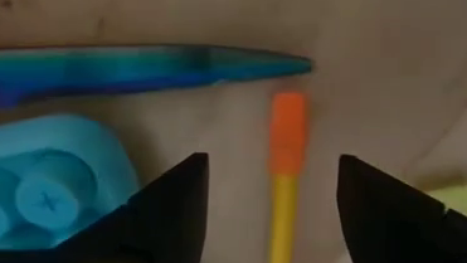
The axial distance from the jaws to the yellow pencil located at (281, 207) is 1.7 centimeters.
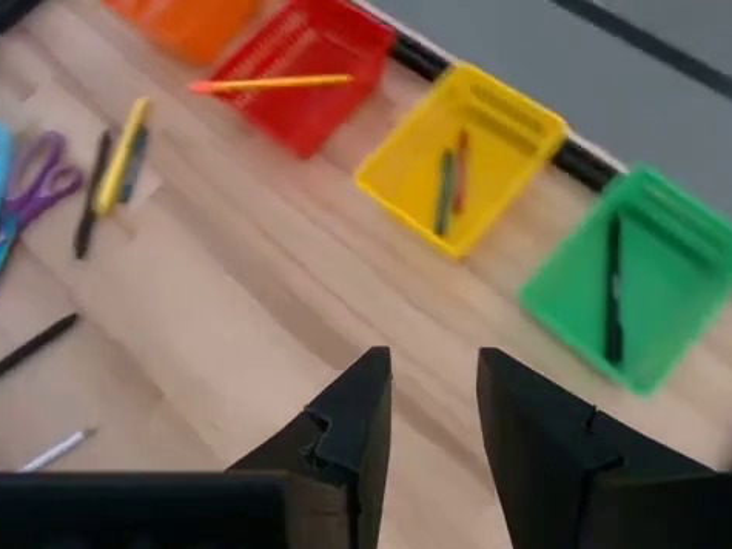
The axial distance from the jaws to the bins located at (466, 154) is 39.0 centimeters.
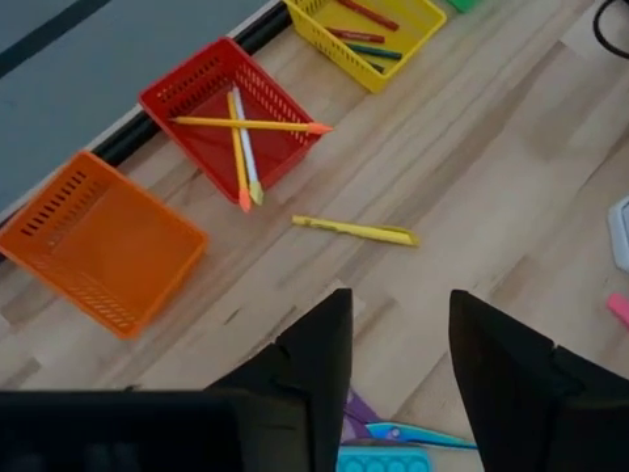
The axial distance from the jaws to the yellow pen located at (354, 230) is 33.0 centimeters.
